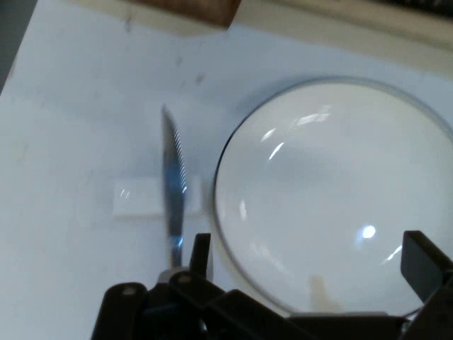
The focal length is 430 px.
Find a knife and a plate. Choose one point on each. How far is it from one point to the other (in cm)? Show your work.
Knife: pixel (175, 188), depth ≈ 34.3 cm
Plate: pixel (338, 166), depth ≈ 34.2 cm
Offset in the image plane ≈ 13.2 cm
Depth offset = 34.3 − 34.2 = 0.1 cm
Straight-line distance = √(offset in the image plane² + depth offset²) = √(13.2² + 0.1²) = 13.2 cm
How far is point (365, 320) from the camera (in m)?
0.11
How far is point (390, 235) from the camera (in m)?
0.32
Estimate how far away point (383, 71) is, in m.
0.36
